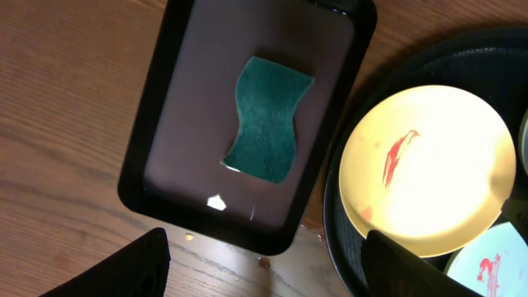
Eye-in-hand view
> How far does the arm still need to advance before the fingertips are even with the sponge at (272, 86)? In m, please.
0.19m from the fingertips.
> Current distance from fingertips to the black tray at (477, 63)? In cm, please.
Distance is 32cm.
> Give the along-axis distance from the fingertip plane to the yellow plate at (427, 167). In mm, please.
About 187mm along the axis.
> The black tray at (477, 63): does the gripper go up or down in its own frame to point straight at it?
The gripper should go up.
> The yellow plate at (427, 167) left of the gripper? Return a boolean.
false
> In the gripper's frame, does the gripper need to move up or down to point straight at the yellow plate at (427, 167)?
Shift down.
